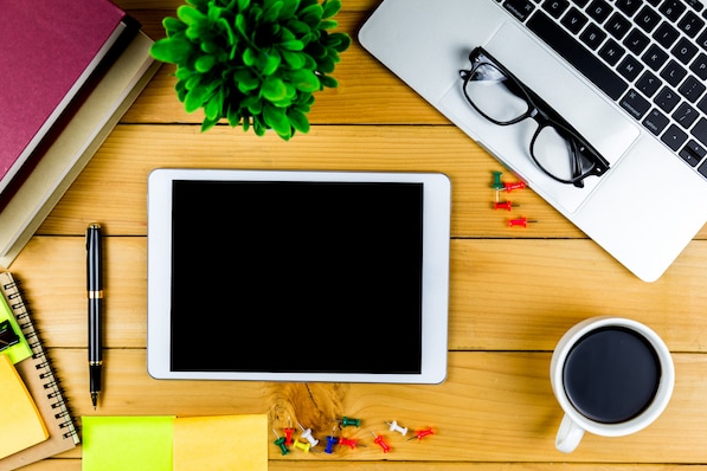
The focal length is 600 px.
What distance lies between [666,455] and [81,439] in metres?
0.71

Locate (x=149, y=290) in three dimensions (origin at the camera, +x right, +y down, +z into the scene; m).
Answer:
(-0.24, 0.06, 0.70)

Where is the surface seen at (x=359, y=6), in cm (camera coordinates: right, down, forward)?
(1, -27, 71)

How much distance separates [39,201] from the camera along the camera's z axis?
2.18 ft

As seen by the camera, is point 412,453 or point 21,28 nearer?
point 21,28

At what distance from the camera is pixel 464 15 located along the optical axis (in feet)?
2.24

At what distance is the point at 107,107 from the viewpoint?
2.17 ft

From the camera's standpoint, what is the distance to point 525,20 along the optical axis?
677mm

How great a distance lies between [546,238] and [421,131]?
0.65 ft

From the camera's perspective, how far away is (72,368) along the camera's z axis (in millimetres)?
730

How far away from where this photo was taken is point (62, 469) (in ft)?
2.39

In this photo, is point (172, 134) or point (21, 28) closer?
point (21, 28)

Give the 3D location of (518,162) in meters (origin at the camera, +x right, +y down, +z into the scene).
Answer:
(0.19, -0.08, 0.69)

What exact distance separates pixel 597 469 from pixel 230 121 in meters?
0.60

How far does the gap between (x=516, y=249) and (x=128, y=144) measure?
19.1 inches

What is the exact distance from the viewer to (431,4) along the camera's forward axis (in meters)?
0.68

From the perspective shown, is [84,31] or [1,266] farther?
[1,266]

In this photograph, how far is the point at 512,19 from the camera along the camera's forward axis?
2.23ft

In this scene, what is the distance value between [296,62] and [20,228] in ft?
1.28

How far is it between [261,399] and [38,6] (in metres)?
0.49

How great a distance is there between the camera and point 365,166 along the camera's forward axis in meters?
0.72
